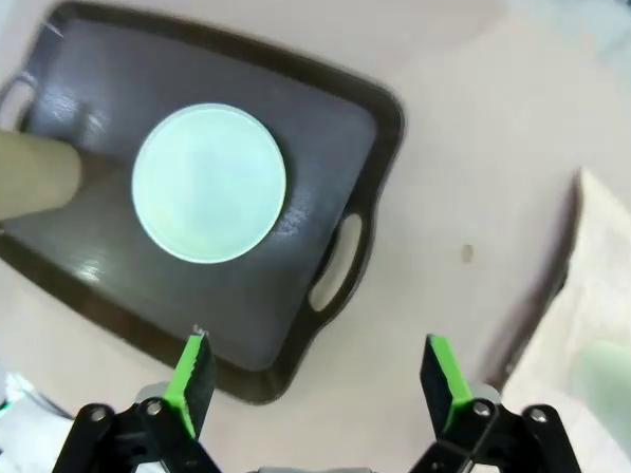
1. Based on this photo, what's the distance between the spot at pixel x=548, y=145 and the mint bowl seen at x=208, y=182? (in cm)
29.3
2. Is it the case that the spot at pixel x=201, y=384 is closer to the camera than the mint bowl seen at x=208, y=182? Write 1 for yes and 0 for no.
1
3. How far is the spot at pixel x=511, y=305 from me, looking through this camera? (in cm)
31.3
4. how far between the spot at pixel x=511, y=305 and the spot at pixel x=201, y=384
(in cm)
29.1
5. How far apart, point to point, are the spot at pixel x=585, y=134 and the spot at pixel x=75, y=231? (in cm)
50.3
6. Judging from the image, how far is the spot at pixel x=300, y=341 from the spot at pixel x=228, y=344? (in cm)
6.9
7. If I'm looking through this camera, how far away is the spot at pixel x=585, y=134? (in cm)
29.3
